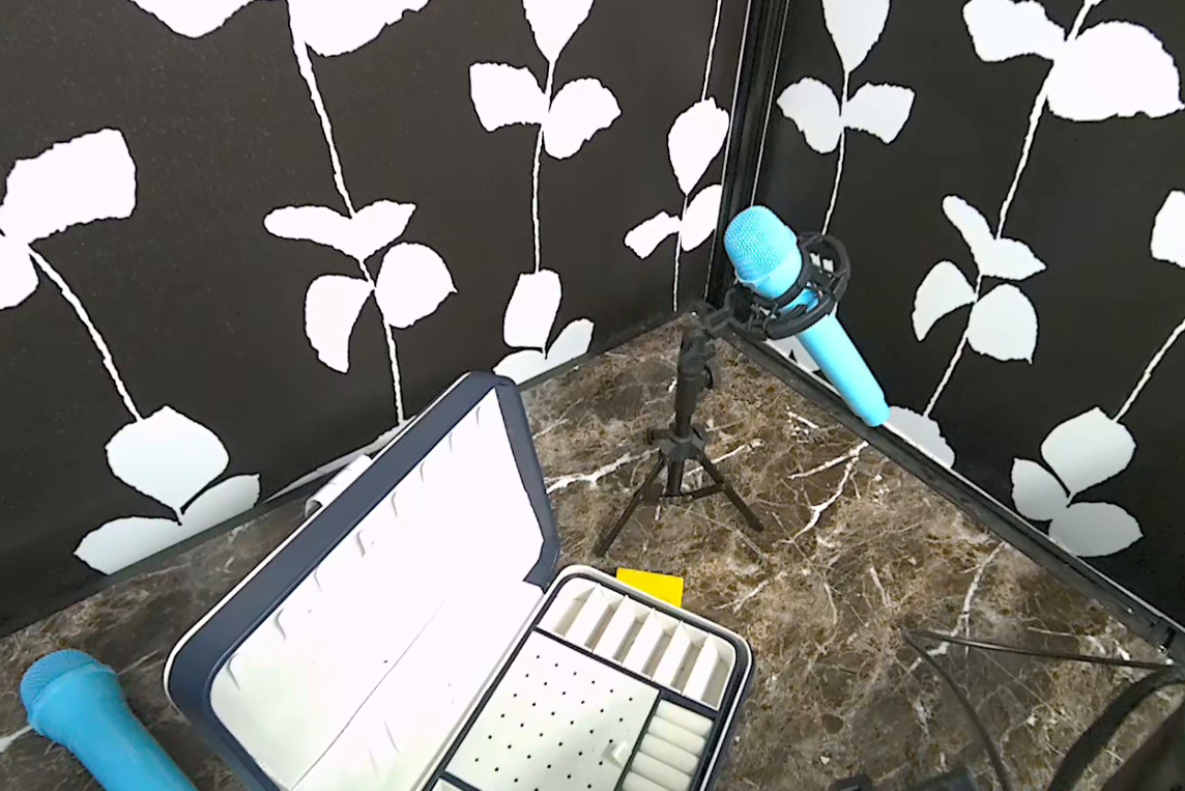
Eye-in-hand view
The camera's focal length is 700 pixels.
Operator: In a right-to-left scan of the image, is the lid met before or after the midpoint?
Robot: after
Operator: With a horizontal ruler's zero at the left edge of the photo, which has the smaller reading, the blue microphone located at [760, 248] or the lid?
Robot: the lid
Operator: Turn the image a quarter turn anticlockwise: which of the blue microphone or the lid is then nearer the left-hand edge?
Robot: the blue microphone
